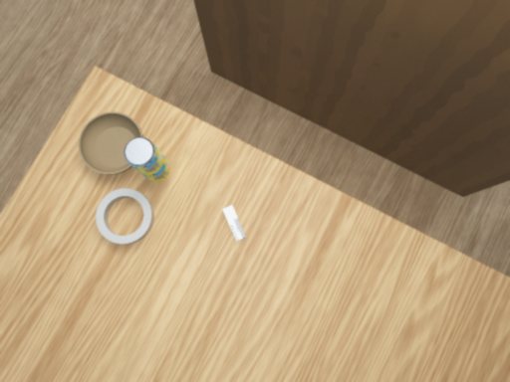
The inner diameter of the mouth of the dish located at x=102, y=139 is 12 centimetres.
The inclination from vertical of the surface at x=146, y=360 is 90°.
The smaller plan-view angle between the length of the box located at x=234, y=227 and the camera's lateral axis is 66°.
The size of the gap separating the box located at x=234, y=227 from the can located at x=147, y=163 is 13 centimetres.
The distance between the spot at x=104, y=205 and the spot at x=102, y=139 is 14 centimetres.
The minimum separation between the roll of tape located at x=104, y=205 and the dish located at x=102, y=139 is 3 centimetres.
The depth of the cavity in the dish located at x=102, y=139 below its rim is 3 centimetres.
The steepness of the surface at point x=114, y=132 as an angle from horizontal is 1°.
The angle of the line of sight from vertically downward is 10°.
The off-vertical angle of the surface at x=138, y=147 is 90°.
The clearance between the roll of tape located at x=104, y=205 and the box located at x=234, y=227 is 13 centimetres.
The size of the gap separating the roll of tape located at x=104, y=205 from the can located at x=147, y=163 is 3 centimetres.
